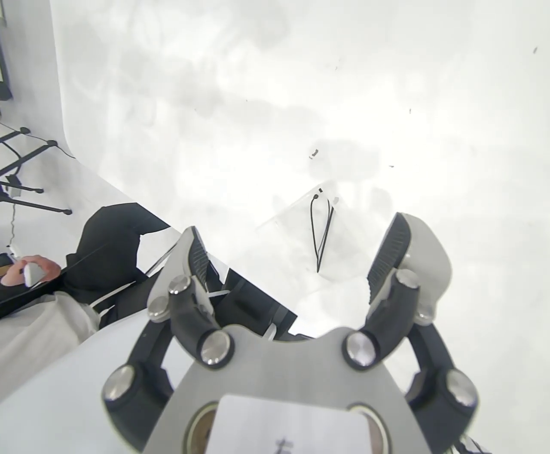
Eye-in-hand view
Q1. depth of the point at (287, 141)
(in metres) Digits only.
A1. 0.213

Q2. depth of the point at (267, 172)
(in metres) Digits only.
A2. 0.232

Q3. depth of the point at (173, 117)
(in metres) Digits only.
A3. 0.262

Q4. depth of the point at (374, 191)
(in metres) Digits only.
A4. 0.193

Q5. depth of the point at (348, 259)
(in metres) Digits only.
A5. 0.220

